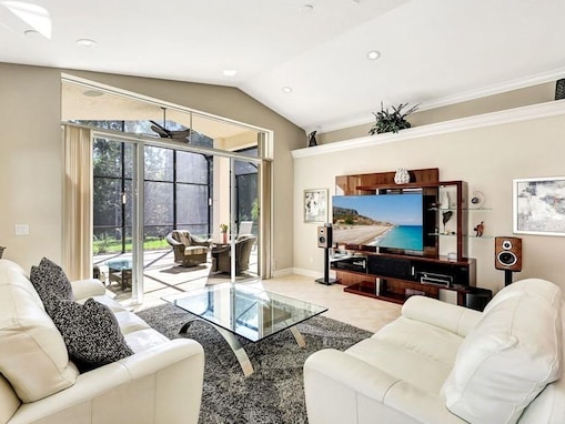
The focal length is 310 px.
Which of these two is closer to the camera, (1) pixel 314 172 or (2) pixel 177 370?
(2) pixel 177 370

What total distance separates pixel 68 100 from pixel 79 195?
1141 mm

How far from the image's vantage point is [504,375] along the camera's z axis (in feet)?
3.63

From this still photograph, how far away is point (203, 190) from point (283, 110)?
2195 millimetres

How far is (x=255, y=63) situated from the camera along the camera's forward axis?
4.01 metres

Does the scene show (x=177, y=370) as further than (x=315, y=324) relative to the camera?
No

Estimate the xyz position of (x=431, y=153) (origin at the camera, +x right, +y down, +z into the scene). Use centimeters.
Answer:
(211, -84, 461)

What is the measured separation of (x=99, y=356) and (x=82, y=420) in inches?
10.6

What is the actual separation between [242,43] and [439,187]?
3.19 m

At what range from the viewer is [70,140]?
11.5 feet

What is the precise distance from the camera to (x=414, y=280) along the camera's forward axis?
4.43m

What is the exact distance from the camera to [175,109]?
14.8ft

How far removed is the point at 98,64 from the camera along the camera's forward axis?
3.40 meters

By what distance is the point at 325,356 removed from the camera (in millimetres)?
1584

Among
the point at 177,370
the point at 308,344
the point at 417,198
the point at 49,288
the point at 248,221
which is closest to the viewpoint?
the point at 177,370

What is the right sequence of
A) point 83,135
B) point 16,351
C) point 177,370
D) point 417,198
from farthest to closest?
point 417,198, point 83,135, point 177,370, point 16,351

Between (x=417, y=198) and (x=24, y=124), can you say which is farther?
(x=417, y=198)

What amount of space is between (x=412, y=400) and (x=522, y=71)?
4215 mm

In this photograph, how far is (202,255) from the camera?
5948mm

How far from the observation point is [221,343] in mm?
2970

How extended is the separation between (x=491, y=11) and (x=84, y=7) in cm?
364

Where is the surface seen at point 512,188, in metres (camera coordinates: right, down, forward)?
(2.75, -0.29, 3.96)

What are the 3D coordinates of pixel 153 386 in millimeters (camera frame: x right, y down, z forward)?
(-619, 834, 1470)
